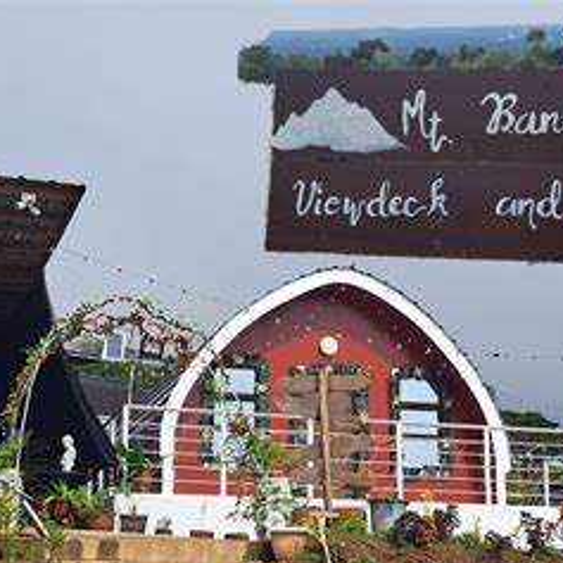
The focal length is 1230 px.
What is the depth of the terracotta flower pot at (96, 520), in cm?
1092.2
